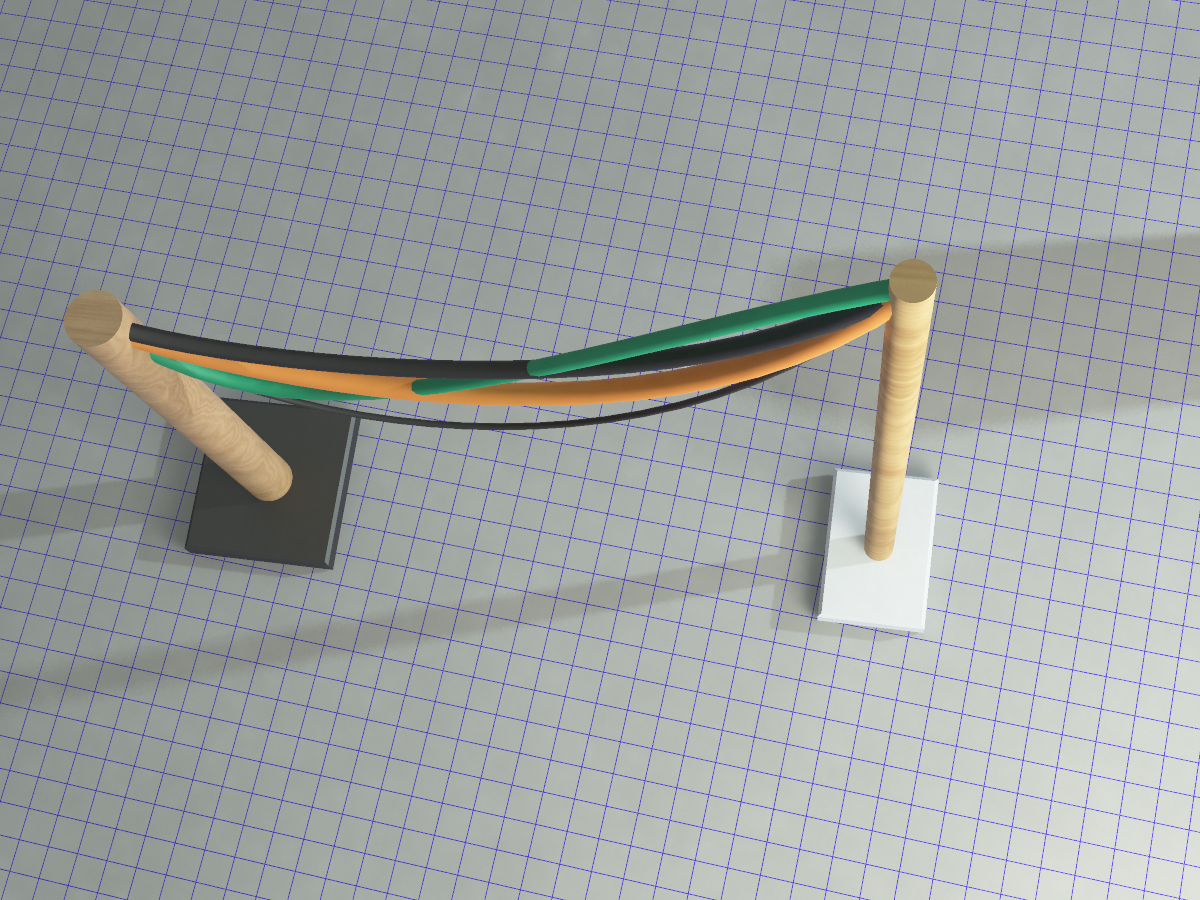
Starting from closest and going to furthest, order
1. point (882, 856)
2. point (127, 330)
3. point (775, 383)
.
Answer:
1. point (127, 330)
2. point (882, 856)
3. point (775, 383)

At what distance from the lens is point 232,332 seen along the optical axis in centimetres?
112.8

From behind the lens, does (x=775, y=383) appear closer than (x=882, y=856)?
No

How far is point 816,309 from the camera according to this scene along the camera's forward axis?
66.9 cm

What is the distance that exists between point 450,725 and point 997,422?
0.36 meters

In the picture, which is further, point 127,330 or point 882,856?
point 882,856

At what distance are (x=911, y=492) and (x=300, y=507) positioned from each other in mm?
357

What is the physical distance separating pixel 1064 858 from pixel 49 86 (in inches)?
31.29

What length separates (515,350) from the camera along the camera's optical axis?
3.618ft

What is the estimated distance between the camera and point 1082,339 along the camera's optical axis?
106.3cm

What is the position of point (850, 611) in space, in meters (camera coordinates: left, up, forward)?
(-0.141, -0.091, 1.019)

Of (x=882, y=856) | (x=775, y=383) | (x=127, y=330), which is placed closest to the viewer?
(x=127, y=330)

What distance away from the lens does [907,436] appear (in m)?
0.80

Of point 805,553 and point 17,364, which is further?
point 17,364

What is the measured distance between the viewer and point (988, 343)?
1069 millimetres

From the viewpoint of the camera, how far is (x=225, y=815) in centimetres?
104.4

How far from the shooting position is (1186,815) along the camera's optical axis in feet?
3.22

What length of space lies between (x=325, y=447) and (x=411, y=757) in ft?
0.63

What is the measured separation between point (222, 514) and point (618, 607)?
0.24 m

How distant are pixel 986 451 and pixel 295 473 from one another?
406 mm

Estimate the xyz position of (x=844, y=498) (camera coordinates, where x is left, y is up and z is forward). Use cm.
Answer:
(-14.0, -2.8, 103.8)

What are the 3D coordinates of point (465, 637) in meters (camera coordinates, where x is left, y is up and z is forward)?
(0.078, -0.109, 1.056)

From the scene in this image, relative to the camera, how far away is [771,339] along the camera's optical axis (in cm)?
71.1
